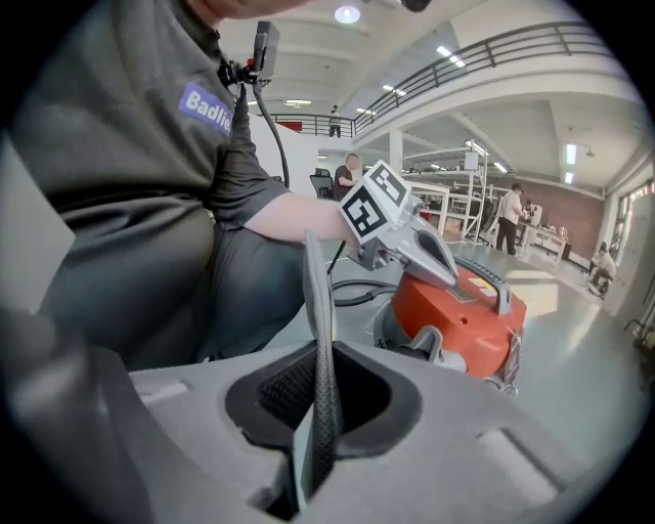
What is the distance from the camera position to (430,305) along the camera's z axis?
0.558 ft

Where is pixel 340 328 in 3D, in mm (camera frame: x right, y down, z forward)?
(53, 296, 687)

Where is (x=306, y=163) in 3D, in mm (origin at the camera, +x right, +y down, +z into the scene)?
(-581, -2638, 3627)

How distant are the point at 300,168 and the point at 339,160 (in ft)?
9.44

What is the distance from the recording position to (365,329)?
680 mm

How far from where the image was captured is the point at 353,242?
276 millimetres

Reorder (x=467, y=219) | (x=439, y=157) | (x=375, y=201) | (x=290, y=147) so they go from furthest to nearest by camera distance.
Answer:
1. (x=290, y=147)
2. (x=439, y=157)
3. (x=467, y=219)
4. (x=375, y=201)

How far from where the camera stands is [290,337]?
0.63 m

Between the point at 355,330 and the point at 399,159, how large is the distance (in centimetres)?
423.8

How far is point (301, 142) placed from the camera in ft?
11.19

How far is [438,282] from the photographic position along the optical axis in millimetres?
187

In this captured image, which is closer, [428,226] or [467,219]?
[428,226]

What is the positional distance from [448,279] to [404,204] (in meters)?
0.12

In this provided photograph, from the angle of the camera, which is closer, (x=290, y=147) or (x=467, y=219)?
(x=467, y=219)

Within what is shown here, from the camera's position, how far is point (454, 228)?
263.4 centimetres

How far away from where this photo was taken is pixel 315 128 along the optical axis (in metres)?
4.54

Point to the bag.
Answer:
(319,297)

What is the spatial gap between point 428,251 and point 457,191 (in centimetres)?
336.6
